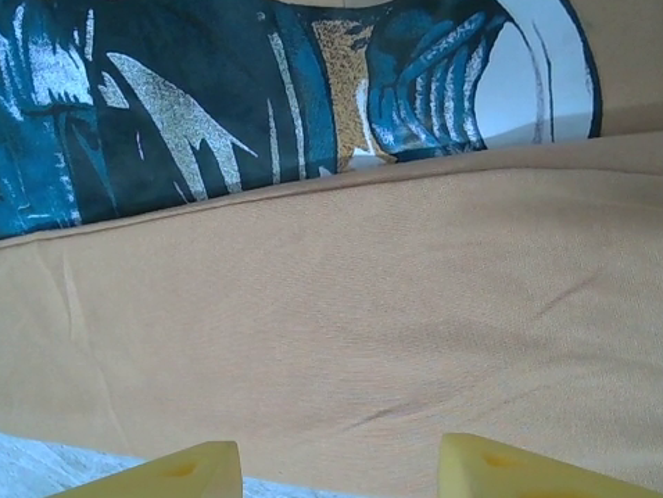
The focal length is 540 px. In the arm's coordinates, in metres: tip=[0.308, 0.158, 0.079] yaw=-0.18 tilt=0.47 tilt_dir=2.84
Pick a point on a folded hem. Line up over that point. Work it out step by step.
Folded hem: pixel (373, 341)
Spot straight below the gripper: (446, 304)
Offset right in the picture ≈ -0.021 m
Offset up in the picture ≈ -0.017 m
Picture right, in the arm's axes = (cos(yaw), sin(yaw)) = (cos(-0.18), sin(-0.18)) = (0.984, -0.179)
Picture up, in the arm's axes = (-sin(yaw), cos(yaw)) = (0.179, 0.984)
Move = offset right * picture right + offset up * picture up = -0.021 * (0.984, -0.179) + (-0.017) * (0.179, 0.984) = (-0.024, -0.013) m
Target = tip + move = (0.308, 0.158) + (-0.024, -0.013) = (0.284, 0.145) m
Distance to move = sqrt((-0.024)^2 + (-0.013)^2) = 0.027 m
Lined up already (within 0.02 m)? 0.027 >= 0.02, so no
